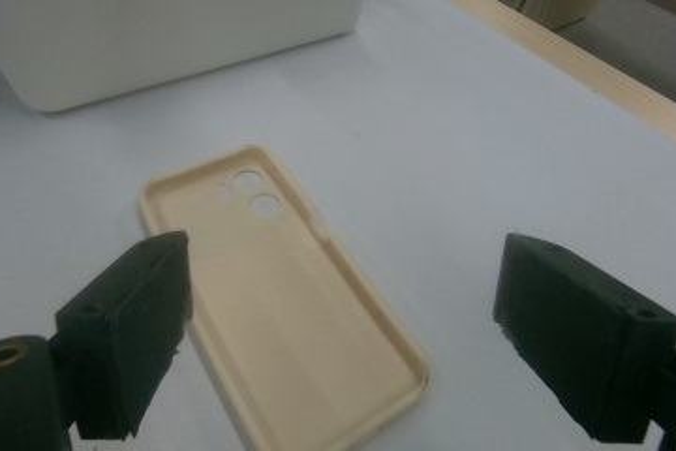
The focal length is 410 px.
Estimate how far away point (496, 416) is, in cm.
17.7
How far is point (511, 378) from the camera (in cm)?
18.7
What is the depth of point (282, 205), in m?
0.235
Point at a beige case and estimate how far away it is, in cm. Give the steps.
Location: (314, 359)
Edge pixels: (196, 341), (352, 263)
Size in the image = √((352 - 196)² + (341 - 263)²) = 174 px
Physical size ≈ 8.5 cm
Depth = focal length × physical size / size in the image = 410 × 8.5 / 174 = 20.0 cm
